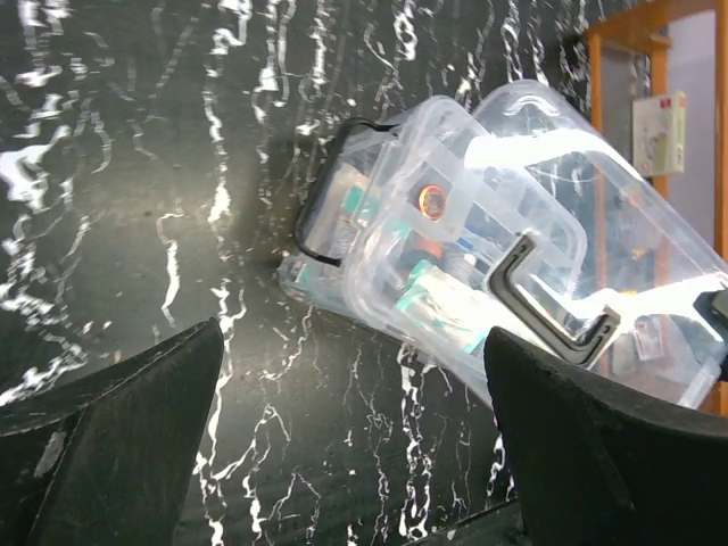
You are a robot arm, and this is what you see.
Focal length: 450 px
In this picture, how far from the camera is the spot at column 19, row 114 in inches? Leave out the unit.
10.9
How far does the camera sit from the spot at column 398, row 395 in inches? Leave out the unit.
17.8
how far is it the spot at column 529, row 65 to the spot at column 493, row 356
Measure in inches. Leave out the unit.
20.3
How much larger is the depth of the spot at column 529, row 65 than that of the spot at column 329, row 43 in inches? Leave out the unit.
5.7
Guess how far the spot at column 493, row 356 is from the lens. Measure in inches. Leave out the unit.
5.3
